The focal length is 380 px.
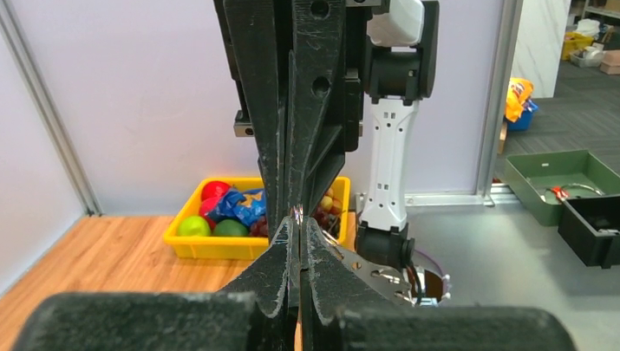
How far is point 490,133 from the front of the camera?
2.678 feet

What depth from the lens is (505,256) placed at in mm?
710

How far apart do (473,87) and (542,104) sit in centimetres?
335.2

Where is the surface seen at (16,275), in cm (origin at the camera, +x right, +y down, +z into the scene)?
(-63.0, 21.4, 77.9)

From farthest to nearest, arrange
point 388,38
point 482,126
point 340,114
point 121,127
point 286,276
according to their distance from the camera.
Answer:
point 121,127, point 482,126, point 388,38, point 340,114, point 286,276

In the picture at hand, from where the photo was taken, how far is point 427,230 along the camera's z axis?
80.0 cm

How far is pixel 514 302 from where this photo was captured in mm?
617

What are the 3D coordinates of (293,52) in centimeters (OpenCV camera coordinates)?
(-0.7, -5.4, 16.6)

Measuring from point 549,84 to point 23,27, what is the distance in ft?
13.438

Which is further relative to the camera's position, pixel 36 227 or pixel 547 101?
pixel 547 101

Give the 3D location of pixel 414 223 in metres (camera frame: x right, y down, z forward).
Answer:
(0.227, 0.105, 0.823)

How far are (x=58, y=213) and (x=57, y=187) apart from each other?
0.065 metres

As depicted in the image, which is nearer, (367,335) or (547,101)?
(367,335)

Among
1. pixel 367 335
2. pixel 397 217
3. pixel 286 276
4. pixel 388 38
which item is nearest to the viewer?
pixel 367 335

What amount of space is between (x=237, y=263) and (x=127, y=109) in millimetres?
459

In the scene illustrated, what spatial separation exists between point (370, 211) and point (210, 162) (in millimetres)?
510

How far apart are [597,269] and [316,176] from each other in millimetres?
707

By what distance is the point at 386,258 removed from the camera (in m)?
0.574

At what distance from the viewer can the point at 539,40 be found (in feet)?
11.269

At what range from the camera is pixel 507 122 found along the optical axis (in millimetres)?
3013

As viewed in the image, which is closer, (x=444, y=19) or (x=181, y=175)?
(x=444, y=19)

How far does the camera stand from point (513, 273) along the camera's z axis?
0.673 metres

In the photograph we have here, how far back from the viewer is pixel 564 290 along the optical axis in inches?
24.81
